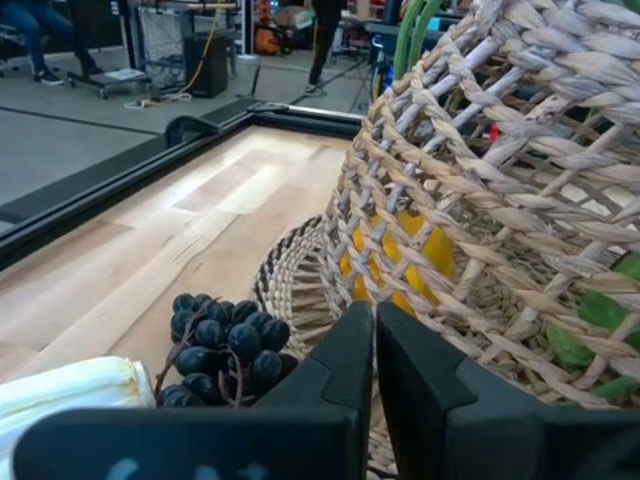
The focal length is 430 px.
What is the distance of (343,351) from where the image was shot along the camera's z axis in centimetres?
7.5

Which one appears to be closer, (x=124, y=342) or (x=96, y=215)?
(x=124, y=342)

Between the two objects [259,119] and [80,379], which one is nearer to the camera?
[80,379]

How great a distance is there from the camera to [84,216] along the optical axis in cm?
28.3

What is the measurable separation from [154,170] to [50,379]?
21.1 centimetres

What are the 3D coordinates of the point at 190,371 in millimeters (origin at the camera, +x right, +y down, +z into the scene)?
(-52, 52, 172)

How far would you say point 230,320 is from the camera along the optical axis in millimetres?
190

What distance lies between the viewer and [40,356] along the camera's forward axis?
193 millimetres

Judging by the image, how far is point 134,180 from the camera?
0.321 metres

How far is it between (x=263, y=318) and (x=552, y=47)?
0.465 feet

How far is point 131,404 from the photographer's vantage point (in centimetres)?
15.6

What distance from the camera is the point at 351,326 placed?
87 mm

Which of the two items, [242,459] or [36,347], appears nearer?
[242,459]

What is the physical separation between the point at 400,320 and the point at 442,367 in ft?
0.071

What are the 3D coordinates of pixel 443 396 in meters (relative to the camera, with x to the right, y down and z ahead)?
(0.017, 0.022, 0.060)

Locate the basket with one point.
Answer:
[346,288]

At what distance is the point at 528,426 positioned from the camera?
0.122 ft

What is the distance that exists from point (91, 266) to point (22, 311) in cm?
4.1
